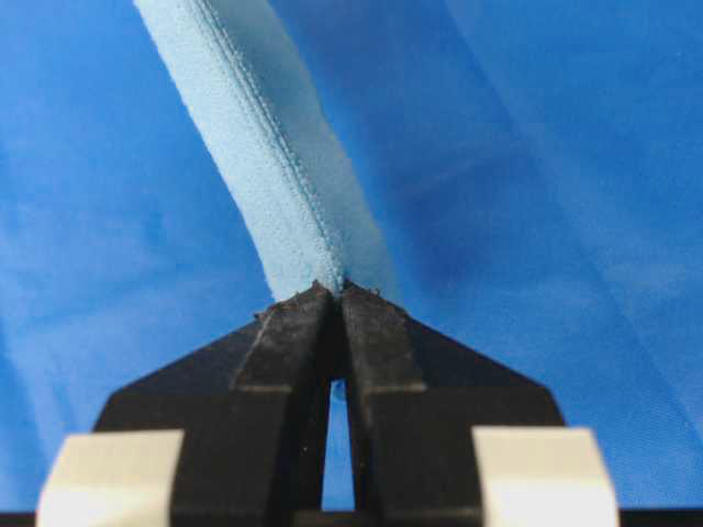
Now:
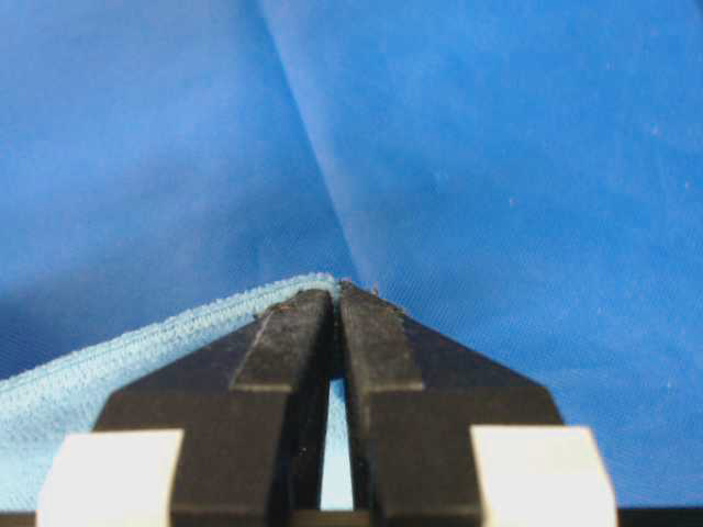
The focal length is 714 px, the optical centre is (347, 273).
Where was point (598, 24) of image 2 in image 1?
out of view
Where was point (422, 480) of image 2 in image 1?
on the gripper
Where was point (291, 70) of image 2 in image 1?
out of view
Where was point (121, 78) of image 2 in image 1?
out of view
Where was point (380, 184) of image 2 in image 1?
out of view
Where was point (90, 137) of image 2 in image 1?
out of view
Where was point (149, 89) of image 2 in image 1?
out of view
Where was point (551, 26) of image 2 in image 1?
out of view
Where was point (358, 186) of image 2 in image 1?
out of view
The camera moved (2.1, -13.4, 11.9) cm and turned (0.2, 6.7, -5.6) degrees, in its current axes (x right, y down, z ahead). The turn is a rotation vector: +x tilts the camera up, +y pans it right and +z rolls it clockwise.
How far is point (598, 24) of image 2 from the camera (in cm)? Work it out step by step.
Match in image 1: out of view, so can't triangulate
Depth by eye ≈ 27.9 cm
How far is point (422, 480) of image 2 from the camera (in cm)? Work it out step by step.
Match in image 1: it moves with the camera, so can't triangulate
Depth by eye ≈ 6.9 cm
